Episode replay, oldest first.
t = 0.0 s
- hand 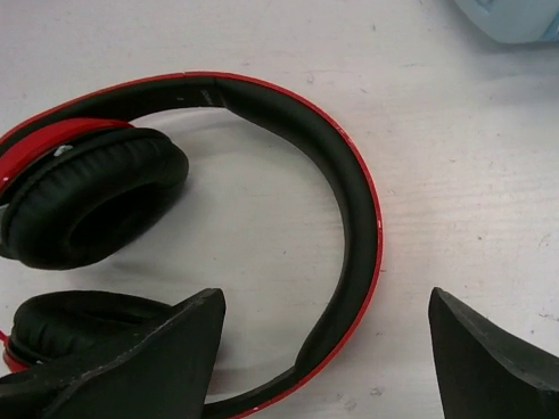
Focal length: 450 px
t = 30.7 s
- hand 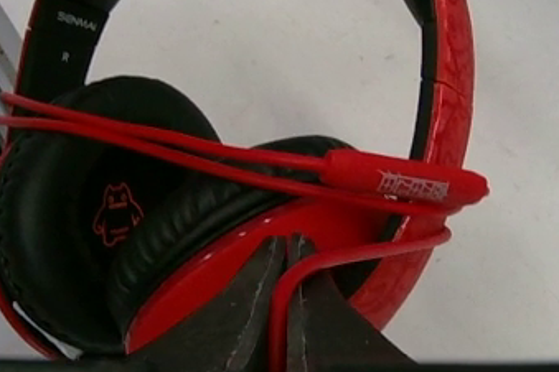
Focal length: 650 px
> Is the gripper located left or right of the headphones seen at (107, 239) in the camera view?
right
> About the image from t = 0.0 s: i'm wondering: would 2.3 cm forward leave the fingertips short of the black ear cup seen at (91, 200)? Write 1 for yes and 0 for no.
1
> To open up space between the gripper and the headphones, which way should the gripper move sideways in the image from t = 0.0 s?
right
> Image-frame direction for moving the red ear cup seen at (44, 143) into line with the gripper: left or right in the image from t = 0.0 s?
right
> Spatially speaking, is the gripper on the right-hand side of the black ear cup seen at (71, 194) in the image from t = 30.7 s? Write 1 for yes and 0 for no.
1
